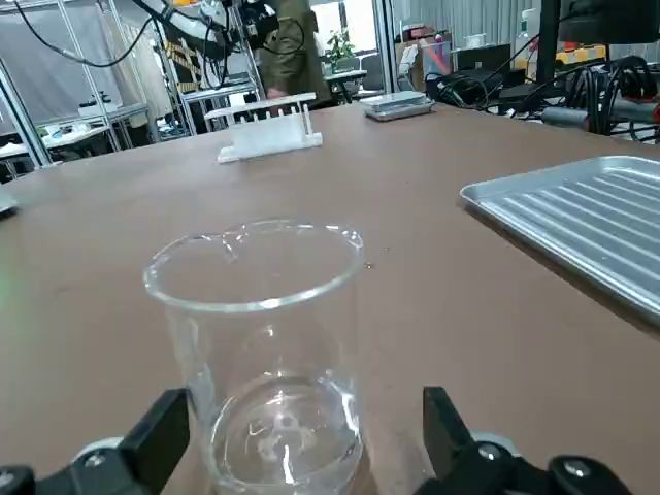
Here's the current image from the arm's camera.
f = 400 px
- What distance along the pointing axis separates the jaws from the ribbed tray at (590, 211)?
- about 20.1 centimeters
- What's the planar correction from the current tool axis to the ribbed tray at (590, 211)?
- right 23.4 centimeters / up 6.5 centimeters
